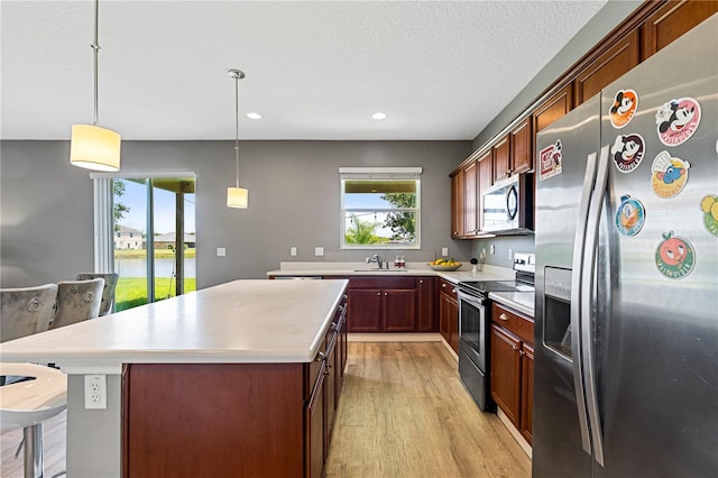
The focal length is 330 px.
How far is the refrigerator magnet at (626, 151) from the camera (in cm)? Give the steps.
Edges: (628, 134), (628, 173)
Actual size ~ 11.5 cm
Apparent size = 173 - 134 = 39 px
Distance from the camera = focal length * actual size / apparent size = 330 * 11.5 / 39 = 97.3 cm
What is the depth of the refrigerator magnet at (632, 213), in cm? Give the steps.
Edges: (629, 194), (629, 236)
Actual size ~ 12.2 cm
Apparent size = 236 - 194 = 42 px
Distance from the camera = focal length * actual size / apparent size = 330 * 12.2 / 42 = 95.9 cm
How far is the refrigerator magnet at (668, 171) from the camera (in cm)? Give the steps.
Edges: (666, 150), (666, 199)
Actual size ~ 12.6 cm
Apparent size = 199 - 150 = 49 px
Distance from the camera = focal length * actual size / apparent size = 330 * 12.6 / 49 = 84.9 cm
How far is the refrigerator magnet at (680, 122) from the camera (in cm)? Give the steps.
Edges: (677, 98), (677, 146)
Actual size ~ 12.0 cm
Apparent size = 146 - 98 = 48 px
Distance from the camera = focal length * actual size / apparent size = 330 * 12.0 / 48 = 82.5 cm
